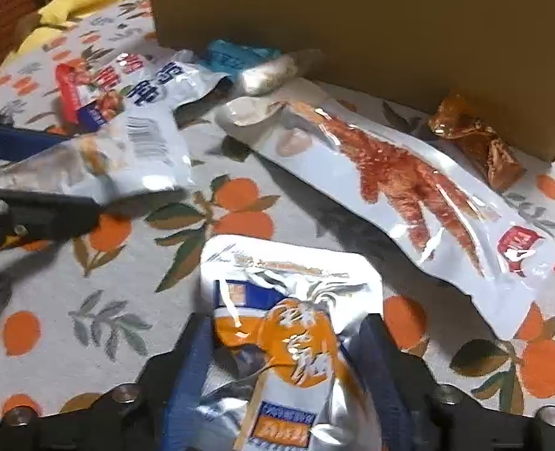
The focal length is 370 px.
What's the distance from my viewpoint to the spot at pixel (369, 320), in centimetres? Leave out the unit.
11.2
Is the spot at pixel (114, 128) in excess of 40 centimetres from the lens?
No.
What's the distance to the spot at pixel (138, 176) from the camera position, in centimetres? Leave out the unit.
15.1
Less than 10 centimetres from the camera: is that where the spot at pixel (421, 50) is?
No.
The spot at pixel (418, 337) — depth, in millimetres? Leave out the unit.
123
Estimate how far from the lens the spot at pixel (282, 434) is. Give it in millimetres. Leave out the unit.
96
